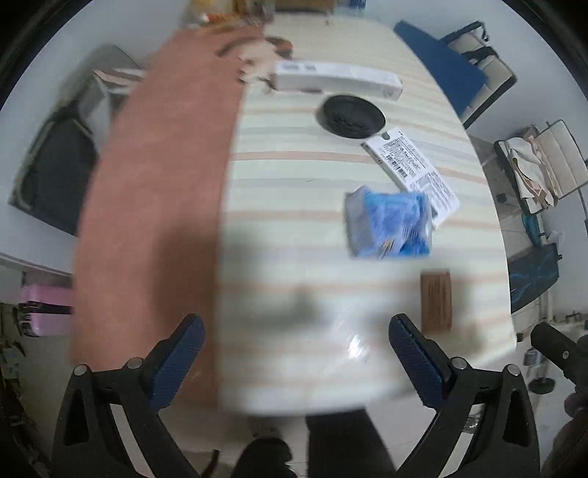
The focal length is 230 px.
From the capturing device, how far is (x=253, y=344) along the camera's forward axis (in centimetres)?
21.5

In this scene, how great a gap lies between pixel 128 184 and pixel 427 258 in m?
0.424

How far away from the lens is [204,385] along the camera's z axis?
20.0 cm

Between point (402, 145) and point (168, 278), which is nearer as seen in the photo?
point (168, 278)

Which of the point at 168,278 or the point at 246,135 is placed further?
the point at 246,135

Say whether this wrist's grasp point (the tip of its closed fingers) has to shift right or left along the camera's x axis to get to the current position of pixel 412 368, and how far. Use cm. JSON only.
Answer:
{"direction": "right", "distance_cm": 4.7}

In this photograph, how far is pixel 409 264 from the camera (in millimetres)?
241

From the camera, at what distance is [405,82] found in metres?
0.335

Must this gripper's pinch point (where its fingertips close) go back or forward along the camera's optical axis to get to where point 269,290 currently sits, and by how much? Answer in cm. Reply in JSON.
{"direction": "forward", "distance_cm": 9.8}

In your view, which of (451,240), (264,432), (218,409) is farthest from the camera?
(264,432)

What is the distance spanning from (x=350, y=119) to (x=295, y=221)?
7.07 inches

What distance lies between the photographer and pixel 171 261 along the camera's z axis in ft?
0.762

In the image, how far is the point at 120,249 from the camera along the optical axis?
232 millimetres

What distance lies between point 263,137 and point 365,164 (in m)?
0.140

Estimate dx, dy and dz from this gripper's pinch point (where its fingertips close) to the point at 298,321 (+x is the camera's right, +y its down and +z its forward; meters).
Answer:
(0.000, 0.038, 0.092)

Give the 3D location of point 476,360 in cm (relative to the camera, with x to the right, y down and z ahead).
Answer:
(25.0, 15.4, 21.5)

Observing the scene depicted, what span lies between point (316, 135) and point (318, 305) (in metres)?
0.220

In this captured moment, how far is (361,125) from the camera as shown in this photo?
0.922 ft

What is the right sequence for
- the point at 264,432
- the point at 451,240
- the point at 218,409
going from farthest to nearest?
the point at 264,432
the point at 451,240
the point at 218,409

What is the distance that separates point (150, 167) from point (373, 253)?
0.321m

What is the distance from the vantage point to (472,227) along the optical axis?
0.262 meters

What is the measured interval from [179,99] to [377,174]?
0.364 m

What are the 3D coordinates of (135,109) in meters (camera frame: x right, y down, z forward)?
(-0.326, -0.281, 0.300)

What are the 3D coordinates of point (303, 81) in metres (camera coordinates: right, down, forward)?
(0.009, -0.274, 0.293)

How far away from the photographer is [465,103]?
1.912ft

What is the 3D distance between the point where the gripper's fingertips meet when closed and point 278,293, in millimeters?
100

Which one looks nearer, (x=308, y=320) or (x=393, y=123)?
(x=308, y=320)
